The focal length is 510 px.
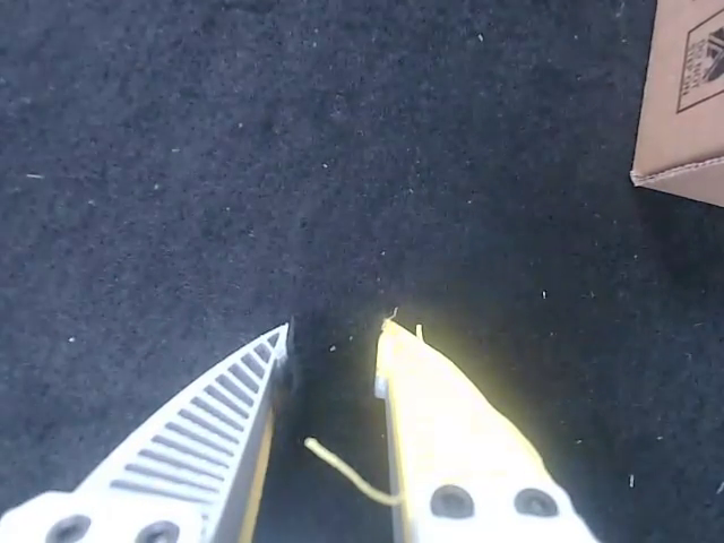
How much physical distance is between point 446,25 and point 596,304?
0.297ft

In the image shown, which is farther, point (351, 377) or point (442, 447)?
point (351, 377)

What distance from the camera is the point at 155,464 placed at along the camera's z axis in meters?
0.08

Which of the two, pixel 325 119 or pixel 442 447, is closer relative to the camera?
pixel 442 447

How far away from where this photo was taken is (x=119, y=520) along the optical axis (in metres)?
0.07

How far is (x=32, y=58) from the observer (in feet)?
0.43

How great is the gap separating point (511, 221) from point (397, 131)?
0.135 feet

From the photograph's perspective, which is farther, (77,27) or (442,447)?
(77,27)

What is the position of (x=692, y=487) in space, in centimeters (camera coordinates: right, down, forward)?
(9.9, 6.3, 14.8)

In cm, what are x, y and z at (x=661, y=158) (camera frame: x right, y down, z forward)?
(8.2, -2.8, 13.6)

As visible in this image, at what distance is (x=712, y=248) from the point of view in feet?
0.50

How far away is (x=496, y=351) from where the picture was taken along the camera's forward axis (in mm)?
143

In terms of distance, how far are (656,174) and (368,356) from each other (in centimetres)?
9.1

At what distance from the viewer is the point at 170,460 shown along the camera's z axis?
0.261 feet

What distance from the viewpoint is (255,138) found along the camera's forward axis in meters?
0.14

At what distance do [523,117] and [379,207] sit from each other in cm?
5.0

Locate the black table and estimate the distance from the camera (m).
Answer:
(226, 136), 0.138 m

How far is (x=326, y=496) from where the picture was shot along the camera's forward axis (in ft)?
0.45
